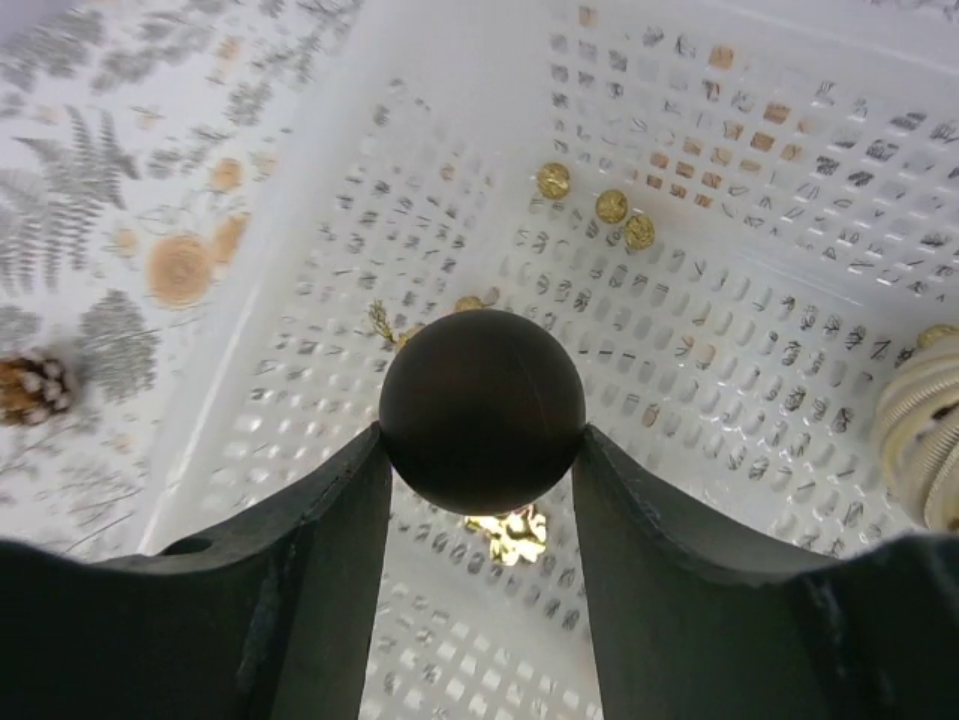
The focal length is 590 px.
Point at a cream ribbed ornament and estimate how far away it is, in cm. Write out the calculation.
Location: (922, 435)
Edges: (915, 354), (915, 521)
Size in the image = 521 - 354 = 167 px
Physical size ≈ 5.5 cm
Depth = focal length · physical size / size in the image = 590 · 5.5 / 167 = 19.4 cm
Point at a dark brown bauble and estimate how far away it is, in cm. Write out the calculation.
Location: (481, 408)
Edges: (408, 485), (554, 339)
Size in the image = √((554 - 408)² + (485 - 339)²) = 206 px
Physical size ≈ 4.7 cm
Depth = focal length · physical size / size in the image = 590 · 4.7 / 206 = 13.5 cm
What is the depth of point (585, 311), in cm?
25.9
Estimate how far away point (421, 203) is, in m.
0.223
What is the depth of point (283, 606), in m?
0.069
